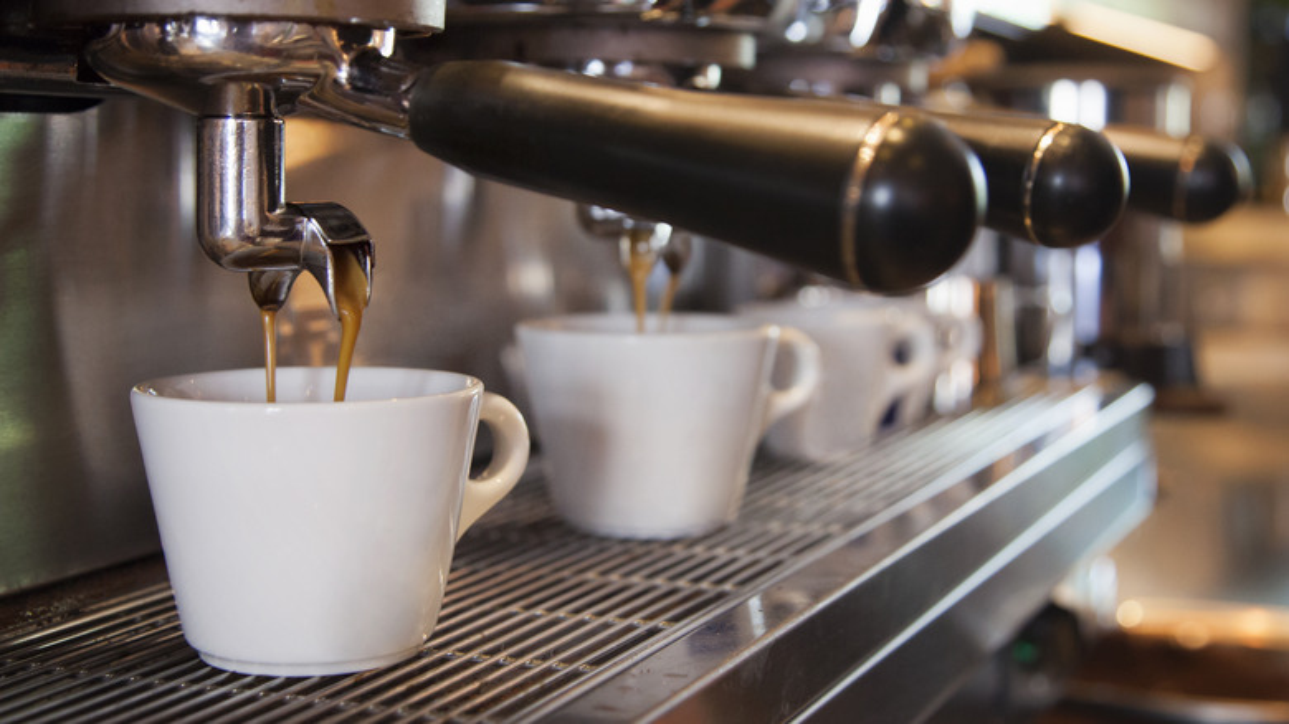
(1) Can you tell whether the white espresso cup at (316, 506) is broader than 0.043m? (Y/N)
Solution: Y
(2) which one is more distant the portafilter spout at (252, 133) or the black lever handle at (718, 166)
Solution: the portafilter spout
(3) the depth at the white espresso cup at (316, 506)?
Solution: 0.441m
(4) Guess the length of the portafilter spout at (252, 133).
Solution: 0.066m
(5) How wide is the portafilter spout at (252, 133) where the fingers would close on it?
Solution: 0.046m
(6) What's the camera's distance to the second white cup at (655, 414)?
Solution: 0.576m
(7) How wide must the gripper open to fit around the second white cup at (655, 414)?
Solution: 0.074m
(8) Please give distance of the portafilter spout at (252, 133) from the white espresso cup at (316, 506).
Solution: 0.078m
